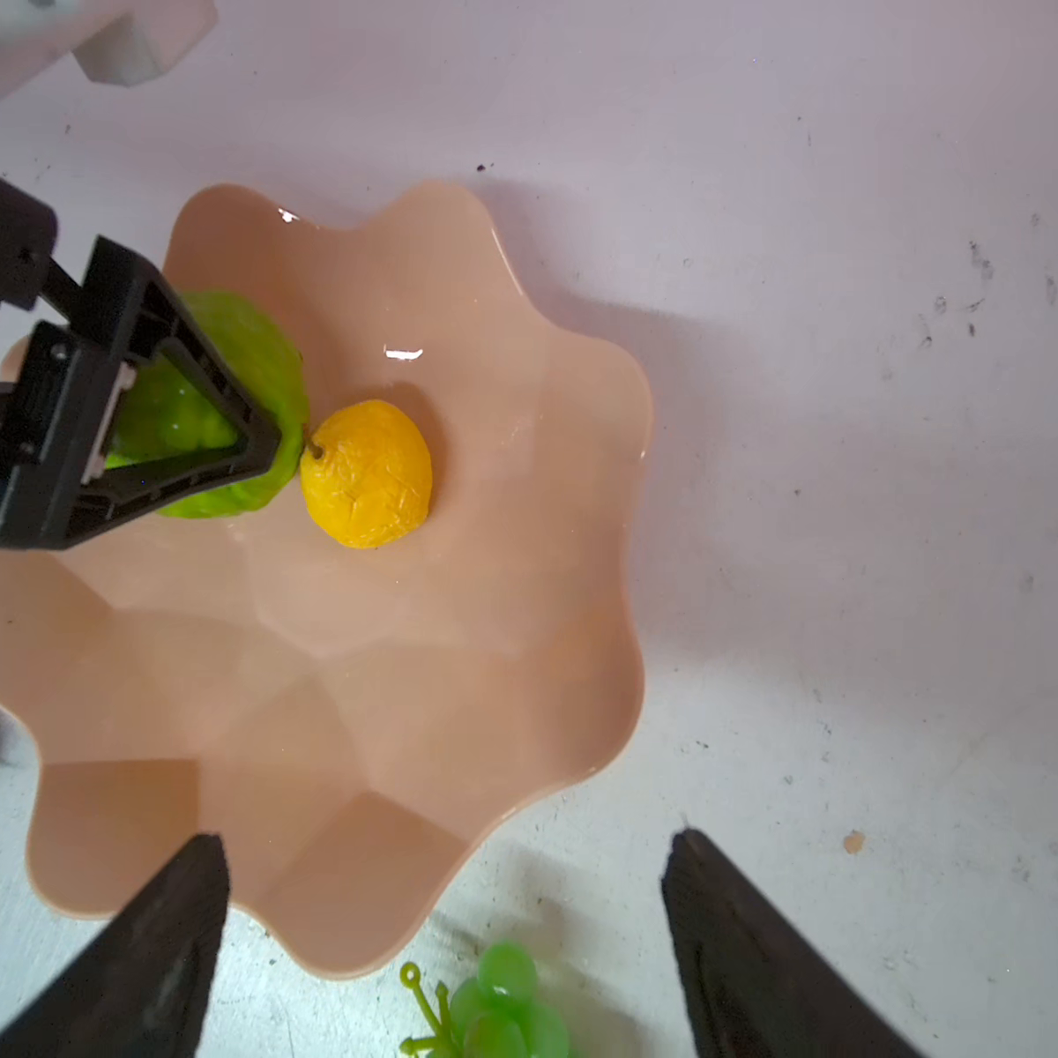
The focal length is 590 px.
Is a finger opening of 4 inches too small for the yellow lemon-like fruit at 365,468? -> nope
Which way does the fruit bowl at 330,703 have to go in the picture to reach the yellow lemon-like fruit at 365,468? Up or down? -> up
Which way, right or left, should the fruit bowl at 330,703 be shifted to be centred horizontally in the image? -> right
